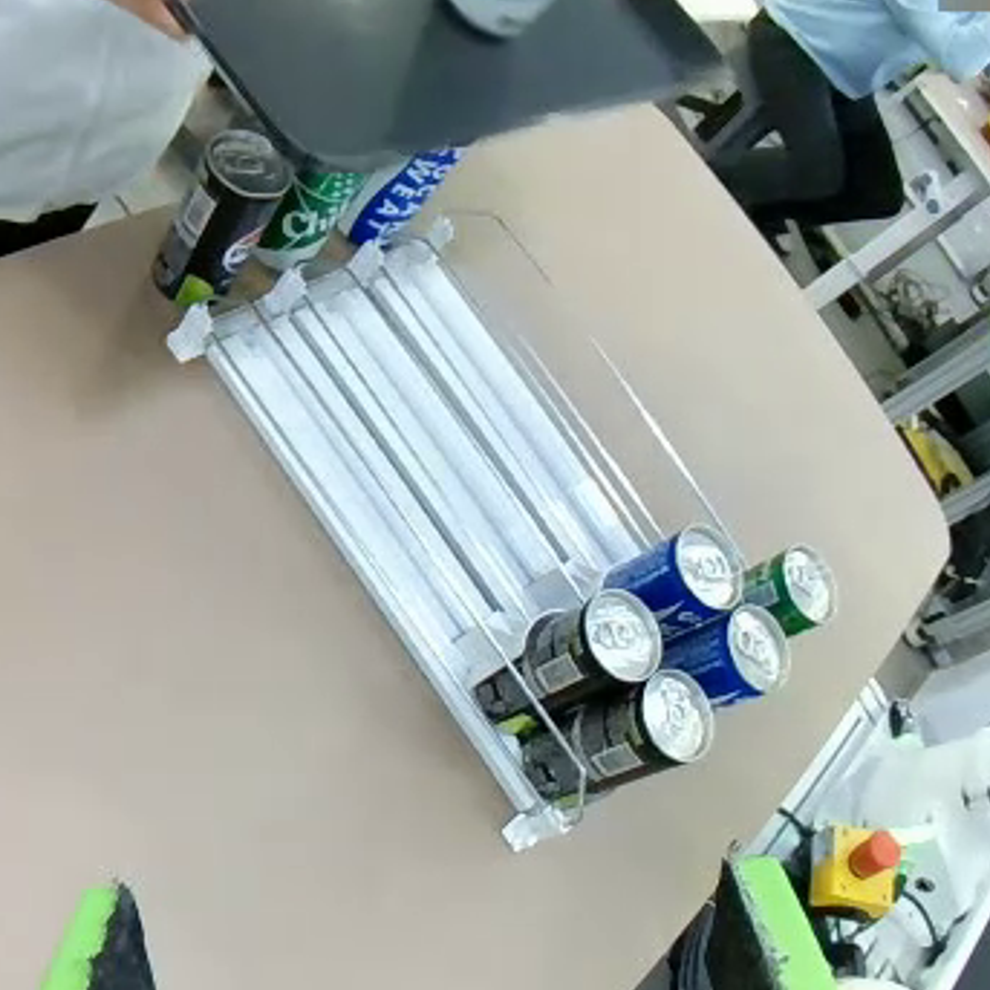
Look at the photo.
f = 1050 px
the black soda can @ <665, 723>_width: 4.7 cm.
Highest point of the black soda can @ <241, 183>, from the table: 11.5 cm.
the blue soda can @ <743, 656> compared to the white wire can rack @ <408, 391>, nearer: The blue soda can.
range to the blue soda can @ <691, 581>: 55.5 cm.
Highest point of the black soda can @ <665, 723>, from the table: 12.7 cm.
